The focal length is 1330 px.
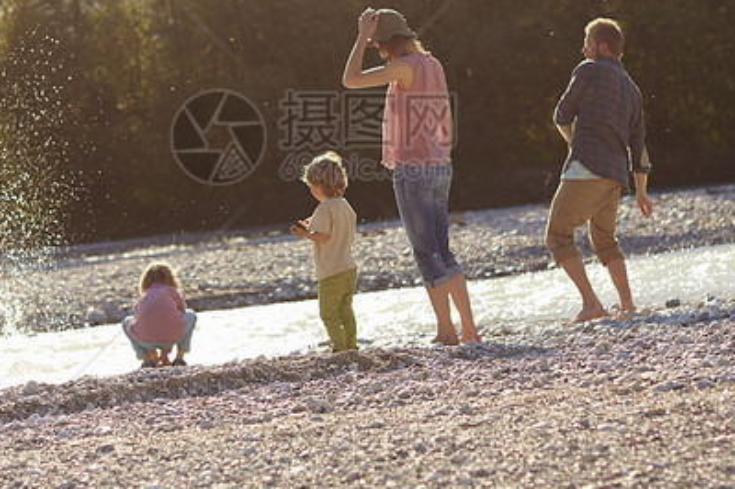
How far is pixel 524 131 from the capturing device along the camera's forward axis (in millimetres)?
47967

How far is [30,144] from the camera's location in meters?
46.2

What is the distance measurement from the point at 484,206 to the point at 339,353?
28.7 metres

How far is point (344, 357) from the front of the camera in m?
10.0

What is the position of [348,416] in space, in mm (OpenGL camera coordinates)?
(-115, -996, -7883)

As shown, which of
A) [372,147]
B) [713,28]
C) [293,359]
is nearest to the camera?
[293,359]

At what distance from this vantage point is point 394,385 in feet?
28.8

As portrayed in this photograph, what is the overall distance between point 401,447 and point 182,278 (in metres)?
15.7

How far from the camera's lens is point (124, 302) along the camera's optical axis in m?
18.8

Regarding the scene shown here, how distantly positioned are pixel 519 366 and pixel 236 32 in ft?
124

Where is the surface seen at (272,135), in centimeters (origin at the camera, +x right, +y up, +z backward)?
(-314, 362, -4398)

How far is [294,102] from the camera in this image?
43830mm

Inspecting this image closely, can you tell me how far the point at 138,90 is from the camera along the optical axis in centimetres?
4795

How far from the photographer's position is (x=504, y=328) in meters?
13.2

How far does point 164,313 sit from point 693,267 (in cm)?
917

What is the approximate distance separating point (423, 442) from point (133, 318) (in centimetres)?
533

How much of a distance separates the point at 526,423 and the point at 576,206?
14.4ft

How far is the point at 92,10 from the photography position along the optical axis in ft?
157

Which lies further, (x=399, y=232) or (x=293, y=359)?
(x=399, y=232)

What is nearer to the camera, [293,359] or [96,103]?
[293,359]

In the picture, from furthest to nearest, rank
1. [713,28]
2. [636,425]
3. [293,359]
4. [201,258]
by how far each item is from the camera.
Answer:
[713,28] → [201,258] → [293,359] → [636,425]

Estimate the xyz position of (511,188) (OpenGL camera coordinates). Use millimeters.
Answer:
(4404, 1728, -41013)

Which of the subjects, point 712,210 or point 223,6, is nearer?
point 712,210
